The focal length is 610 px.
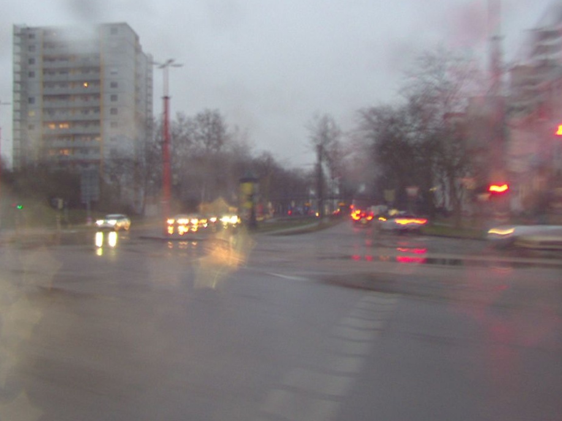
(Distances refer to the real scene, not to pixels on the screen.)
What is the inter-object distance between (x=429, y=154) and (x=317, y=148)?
59.4 feet

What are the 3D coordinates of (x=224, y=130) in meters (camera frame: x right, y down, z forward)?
(-6.93, -9.32, 72.76)

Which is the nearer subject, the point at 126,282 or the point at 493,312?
the point at 493,312

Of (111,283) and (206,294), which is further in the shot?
(111,283)

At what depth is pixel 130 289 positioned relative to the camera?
37.9 feet

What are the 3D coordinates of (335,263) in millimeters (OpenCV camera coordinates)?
(1527, 1471, 17924)

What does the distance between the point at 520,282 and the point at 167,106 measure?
35393 mm

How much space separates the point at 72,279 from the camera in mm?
13040

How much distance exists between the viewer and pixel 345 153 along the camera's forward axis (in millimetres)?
78403

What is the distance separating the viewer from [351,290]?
11.2 m

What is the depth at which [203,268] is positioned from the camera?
15.9 meters

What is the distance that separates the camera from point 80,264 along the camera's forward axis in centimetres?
1708

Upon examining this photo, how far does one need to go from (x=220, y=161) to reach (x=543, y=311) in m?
64.8

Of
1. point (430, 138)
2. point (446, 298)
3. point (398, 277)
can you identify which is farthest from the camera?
point (430, 138)

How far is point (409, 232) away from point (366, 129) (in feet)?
69.6

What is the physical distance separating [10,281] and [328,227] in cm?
5581

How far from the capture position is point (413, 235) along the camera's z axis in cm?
3859

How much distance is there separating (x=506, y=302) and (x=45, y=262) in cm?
1322

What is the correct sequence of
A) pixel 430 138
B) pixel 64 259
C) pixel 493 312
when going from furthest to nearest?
pixel 430 138 > pixel 64 259 > pixel 493 312

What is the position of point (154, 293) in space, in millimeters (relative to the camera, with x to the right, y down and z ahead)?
(-2243, 1425, 10598)

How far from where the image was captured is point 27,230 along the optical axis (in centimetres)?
7431

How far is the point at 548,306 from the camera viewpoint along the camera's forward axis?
933 cm

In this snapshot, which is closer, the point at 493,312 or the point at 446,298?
the point at 493,312
